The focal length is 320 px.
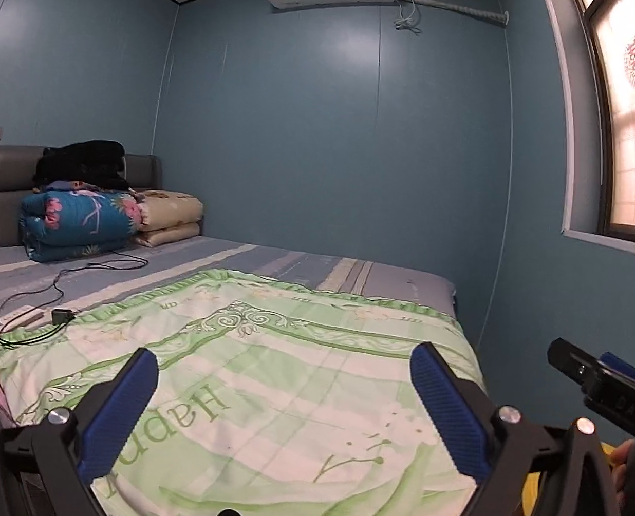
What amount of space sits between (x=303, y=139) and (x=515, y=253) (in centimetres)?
146.0

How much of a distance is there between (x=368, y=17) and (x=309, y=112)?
84.3cm

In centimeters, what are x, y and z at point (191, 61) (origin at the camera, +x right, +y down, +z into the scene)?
(-102.3, -168.6, 214.5)

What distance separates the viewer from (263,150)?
2.067 metres

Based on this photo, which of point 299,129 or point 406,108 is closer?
point 406,108

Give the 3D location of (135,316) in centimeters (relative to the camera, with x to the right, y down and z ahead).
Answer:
(-48.1, 15.7, 72.9)

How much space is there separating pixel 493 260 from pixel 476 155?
2.067 ft

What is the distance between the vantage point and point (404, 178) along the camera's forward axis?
1.818 meters

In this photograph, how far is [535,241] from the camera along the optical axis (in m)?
1.173

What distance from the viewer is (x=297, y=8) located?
181.4 centimetres

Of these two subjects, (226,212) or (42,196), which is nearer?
(42,196)

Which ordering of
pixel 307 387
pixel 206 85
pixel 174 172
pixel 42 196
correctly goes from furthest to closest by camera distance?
1. pixel 174 172
2. pixel 206 85
3. pixel 42 196
4. pixel 307 387

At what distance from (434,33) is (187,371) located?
2.236 metres

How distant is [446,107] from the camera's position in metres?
1.663

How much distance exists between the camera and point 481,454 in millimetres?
67

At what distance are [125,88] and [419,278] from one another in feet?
8.374

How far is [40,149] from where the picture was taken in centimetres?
131.3

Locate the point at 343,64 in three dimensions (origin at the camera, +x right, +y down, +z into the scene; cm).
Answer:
(20.6, -127.7, 180.7)

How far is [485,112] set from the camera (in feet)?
5.211

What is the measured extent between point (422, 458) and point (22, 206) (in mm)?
2016

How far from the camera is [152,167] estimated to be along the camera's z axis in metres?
2.324

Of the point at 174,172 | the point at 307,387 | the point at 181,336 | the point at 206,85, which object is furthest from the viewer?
the point at 174,172

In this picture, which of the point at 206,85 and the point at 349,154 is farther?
the point at 206,85
